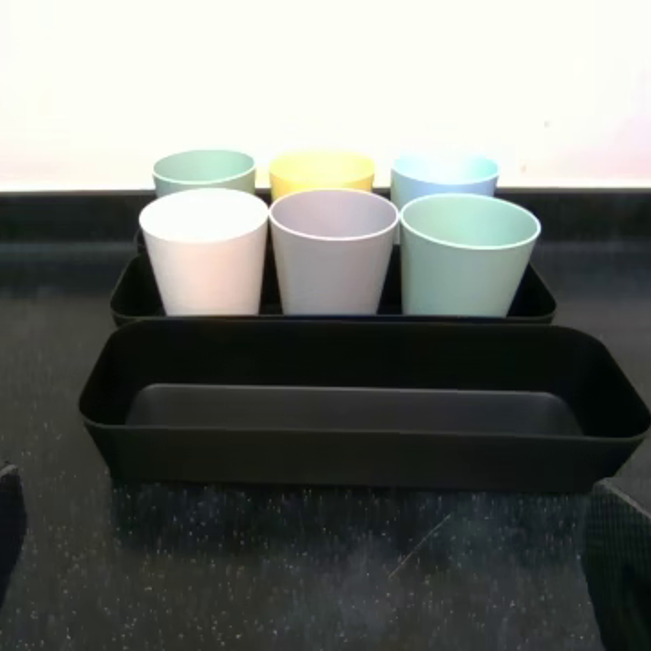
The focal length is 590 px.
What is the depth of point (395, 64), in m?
0.44
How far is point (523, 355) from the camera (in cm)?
32.7
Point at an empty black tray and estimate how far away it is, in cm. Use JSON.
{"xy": [339, 415], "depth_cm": 33.1}
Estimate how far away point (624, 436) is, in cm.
27.5
